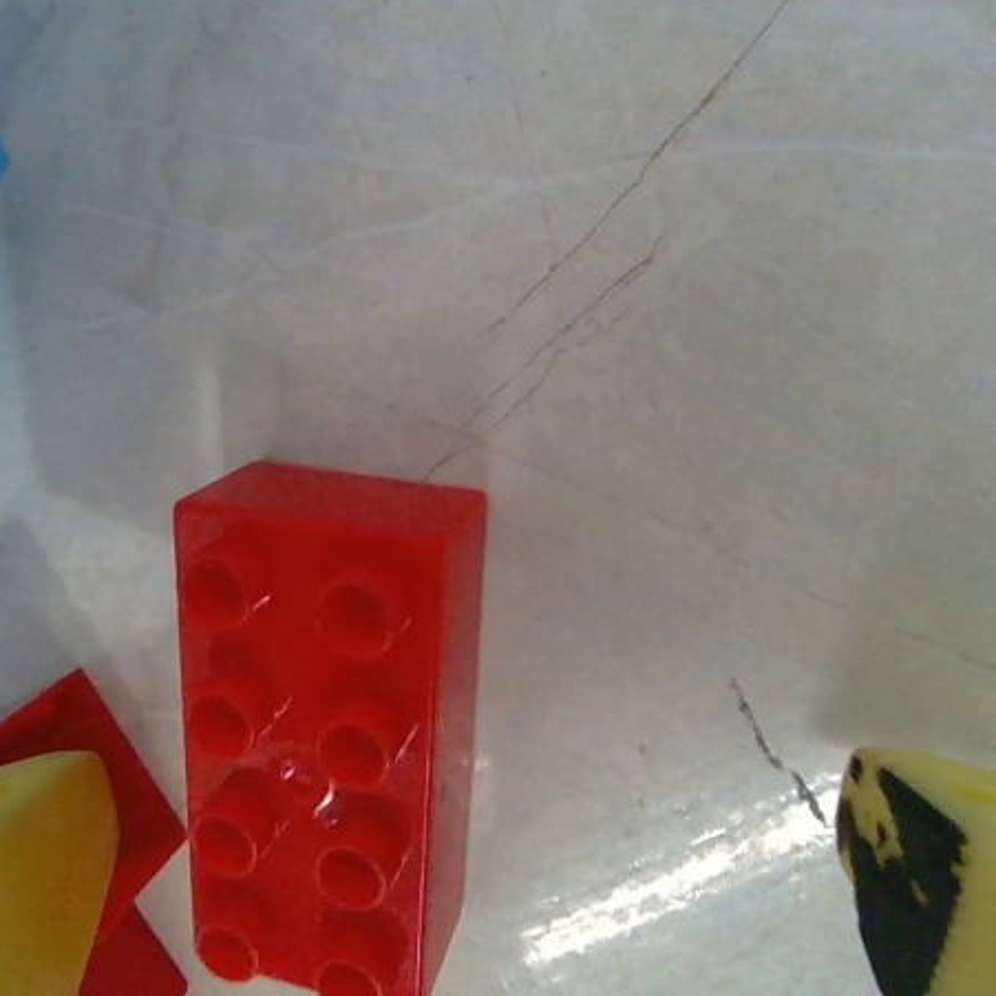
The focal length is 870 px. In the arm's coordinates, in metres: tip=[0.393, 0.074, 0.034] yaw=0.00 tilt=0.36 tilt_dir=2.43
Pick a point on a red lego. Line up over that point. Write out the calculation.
Red lego: at (325, 586)
Spot straight below the gripper: (516, 705)
Gap right in the image: about -0.015 m
Gap up in the image: about 0.024 m
Image right, in the arm's axes = (cos(yaw), sin(yaw)) = (cos(0.00), sin(0.00)) = (1.000, 0.000)
Image up, in the arm's axes = (-sin(yaw), cos(yaw)) = (0.000, 1.000)
Move = gap right * image right + gap up * image up = -0.015 * (1.000, 0.000) + 0.024 * (0.000, 1.000) = (-0.015, 0.024) m
Target = tip + move = (0.393, 0.074) + (-0.015, 0.024) = (0.378, 0.098) m
Distance to move = sqrt((-0.015)^2 + 0.024^2) = 0.028 m
Lined up before moving (within 0.02 m)? 0.028 >= 0.02, so no
